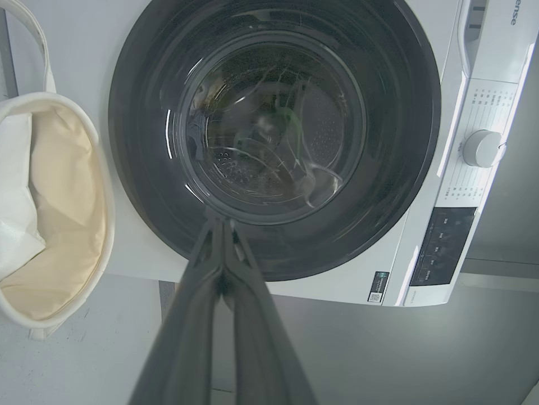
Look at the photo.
**Tell me how wide the round knob is. Say it as you would aloud.**
six centimetres

**what depth is the round knob at
Say it as you would aloud.**
forty centimetres

**how far apart the door and the round knob
Say it as you would aloud.**
fourteen centimetres

**What's the z-distance of the door from the camera? Say it as you would aloud.**
thirty-nine centimetres

